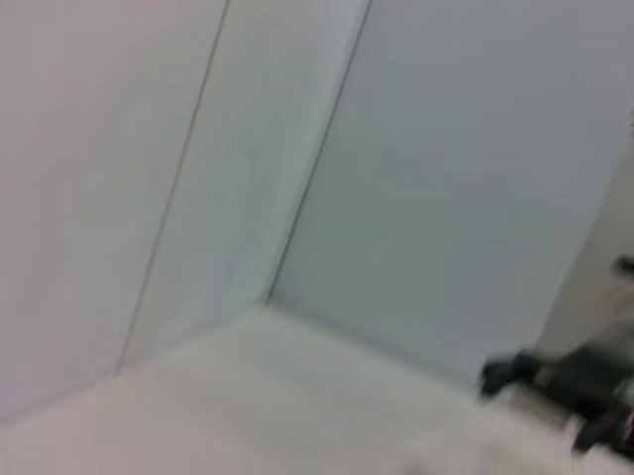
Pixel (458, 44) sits 32 in from the camera.
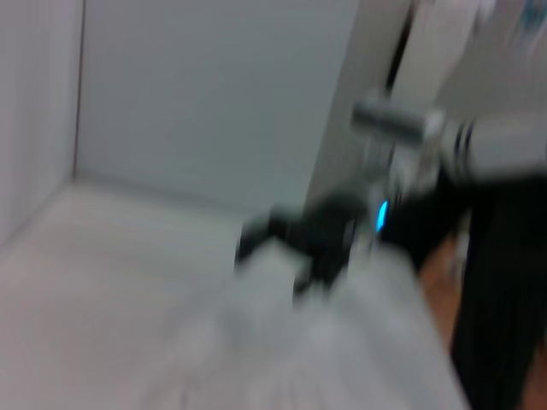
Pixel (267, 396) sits 22 in from the camera.
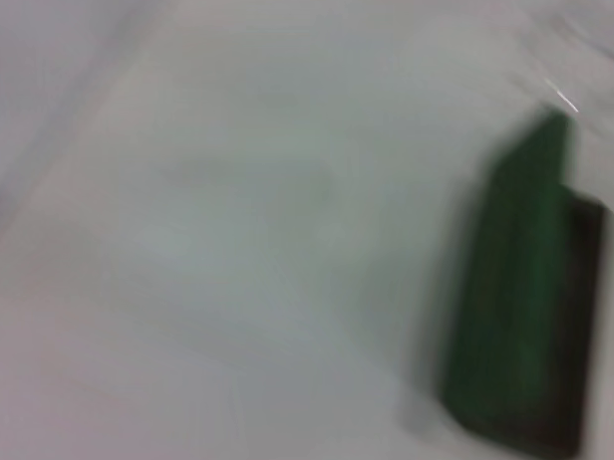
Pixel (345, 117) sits 16 in from the camera.
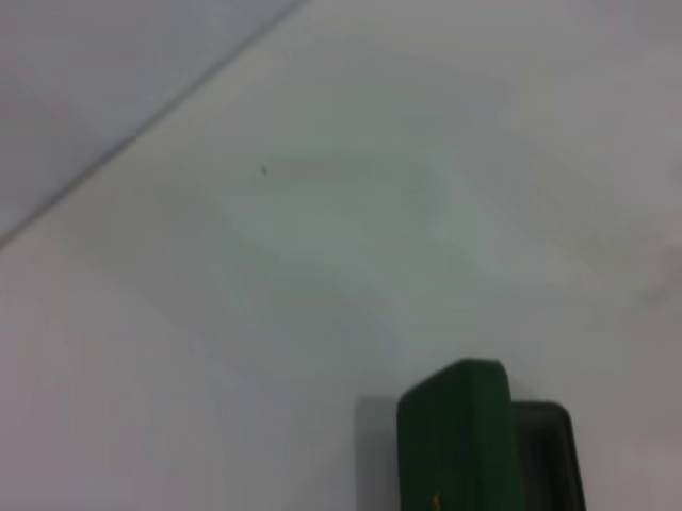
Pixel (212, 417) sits 12 in from the camera.
